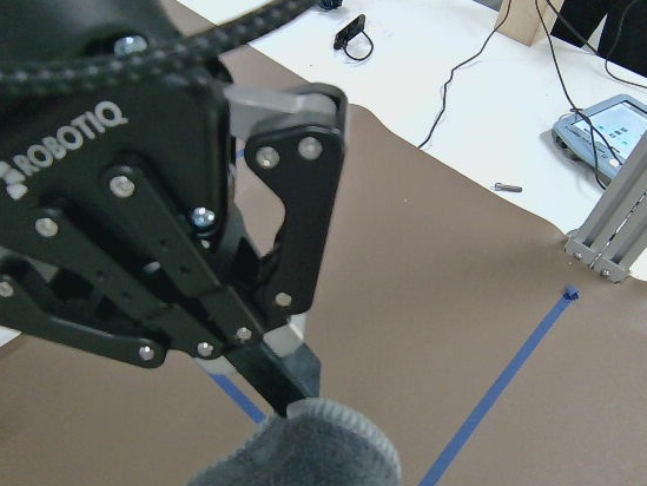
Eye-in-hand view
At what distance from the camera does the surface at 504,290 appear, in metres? 0.575
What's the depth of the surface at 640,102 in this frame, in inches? 39.7
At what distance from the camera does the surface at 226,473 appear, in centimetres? 18.1
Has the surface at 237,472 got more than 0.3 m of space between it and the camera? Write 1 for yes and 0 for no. 0
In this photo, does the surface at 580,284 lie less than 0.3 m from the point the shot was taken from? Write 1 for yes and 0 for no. 0
